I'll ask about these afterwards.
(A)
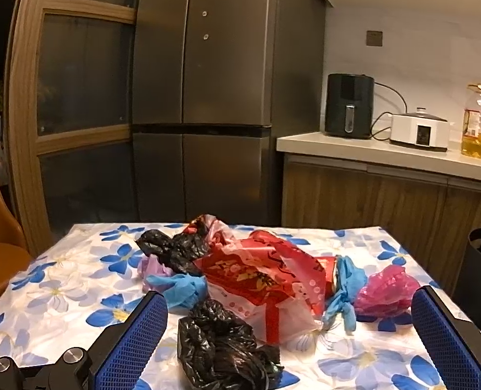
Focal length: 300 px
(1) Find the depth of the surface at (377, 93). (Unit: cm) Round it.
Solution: It's roughly 135 centimetres from the lens.
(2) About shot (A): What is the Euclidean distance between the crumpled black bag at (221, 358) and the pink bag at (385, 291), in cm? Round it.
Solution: I get 20 centimetres.
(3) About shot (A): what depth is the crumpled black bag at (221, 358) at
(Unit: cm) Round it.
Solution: 24 centimetres.
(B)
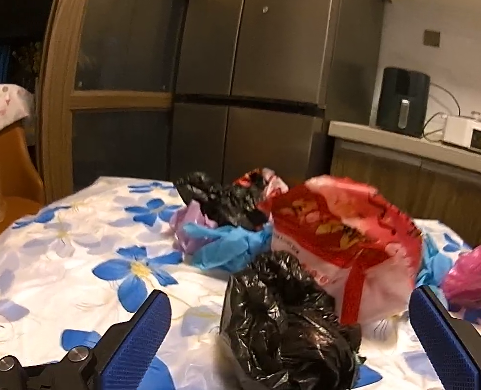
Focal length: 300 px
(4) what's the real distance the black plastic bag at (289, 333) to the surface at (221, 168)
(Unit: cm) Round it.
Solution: Straight line: 106 centimetres.
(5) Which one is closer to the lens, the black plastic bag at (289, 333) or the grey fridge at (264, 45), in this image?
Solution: The black plastic bag, it seems.
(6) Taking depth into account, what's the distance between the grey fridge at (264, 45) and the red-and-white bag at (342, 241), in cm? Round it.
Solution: About 94 centimetres apart.
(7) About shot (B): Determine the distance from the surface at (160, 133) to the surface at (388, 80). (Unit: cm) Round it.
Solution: I get 107 centimetres.
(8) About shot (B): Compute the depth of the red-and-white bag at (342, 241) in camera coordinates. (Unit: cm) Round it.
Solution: 22 centimetres from the camera.
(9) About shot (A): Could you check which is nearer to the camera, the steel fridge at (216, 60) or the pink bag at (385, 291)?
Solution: Closer: the pink bag
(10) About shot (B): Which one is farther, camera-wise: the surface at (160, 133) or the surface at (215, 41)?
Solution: I think the surface at (160, 133).
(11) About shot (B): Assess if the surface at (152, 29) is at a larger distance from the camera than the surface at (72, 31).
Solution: Yes
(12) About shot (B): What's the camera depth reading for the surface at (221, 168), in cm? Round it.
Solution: Maybe 119 centimetres.
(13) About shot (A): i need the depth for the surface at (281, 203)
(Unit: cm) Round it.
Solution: It's roughly 120 centimetres from the lens.
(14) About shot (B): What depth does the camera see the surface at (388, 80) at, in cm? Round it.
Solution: I'd estimate 112 centimetres.
